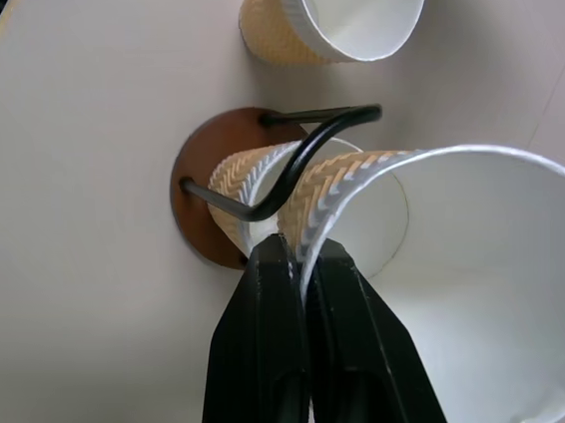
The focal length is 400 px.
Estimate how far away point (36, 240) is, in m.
0.23
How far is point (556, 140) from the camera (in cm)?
39.3
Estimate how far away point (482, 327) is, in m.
0.11
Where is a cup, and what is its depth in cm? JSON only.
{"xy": [306, 14], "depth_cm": 18.0}
